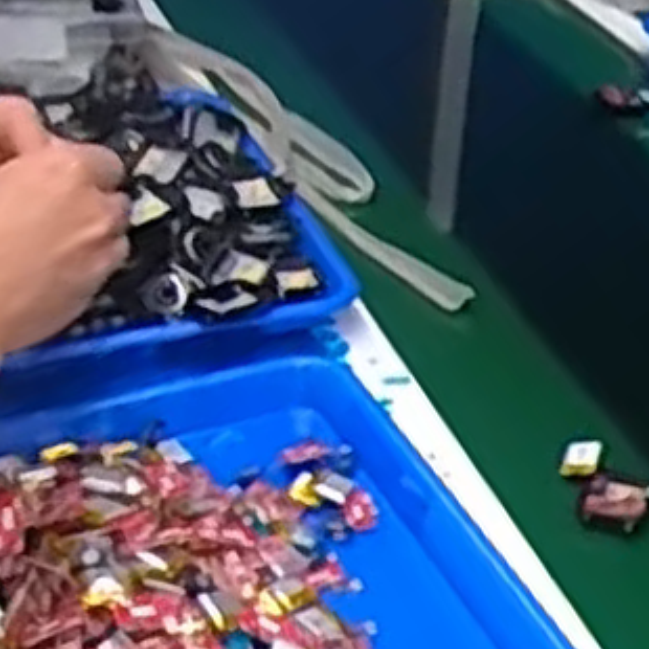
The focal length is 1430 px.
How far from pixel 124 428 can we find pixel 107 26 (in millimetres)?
401

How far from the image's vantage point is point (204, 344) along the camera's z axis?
81.7 centimetres

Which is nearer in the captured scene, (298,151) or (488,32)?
(298,151)

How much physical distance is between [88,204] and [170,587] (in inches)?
6.69

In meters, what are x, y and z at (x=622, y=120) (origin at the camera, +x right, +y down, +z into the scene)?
(0.240, -0.165, 1.151)

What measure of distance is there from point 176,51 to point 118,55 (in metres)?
0.09

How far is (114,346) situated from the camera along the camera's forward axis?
2.625ft

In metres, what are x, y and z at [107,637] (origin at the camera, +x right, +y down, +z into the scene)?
(-0.090, 0.130, 0.598)

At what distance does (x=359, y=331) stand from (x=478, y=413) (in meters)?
0.09

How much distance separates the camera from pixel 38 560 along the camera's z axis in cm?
62.7

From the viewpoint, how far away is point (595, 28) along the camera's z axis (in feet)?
4.27

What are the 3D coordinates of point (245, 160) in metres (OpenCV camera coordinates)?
(-0.052, -0.110, 0.978)

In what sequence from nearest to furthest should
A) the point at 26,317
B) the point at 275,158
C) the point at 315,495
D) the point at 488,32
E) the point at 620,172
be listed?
the point at 26,317 → the point at 315,495 → the point at 275,158 → the point at 620,172 → the point at 488,32

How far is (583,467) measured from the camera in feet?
2.42

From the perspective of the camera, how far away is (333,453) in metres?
0.73

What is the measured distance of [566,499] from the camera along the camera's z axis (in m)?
0.73

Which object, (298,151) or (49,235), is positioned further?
(298,151)

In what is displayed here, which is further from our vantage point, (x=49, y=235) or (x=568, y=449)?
(x=568, y=449)

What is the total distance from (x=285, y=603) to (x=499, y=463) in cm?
17.5

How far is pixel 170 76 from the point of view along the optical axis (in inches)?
46.29

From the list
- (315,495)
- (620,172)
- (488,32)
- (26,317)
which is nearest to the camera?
(26,317)

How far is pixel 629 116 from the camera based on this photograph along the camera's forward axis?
114.7 centimetres

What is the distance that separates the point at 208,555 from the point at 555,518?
7.42 inches
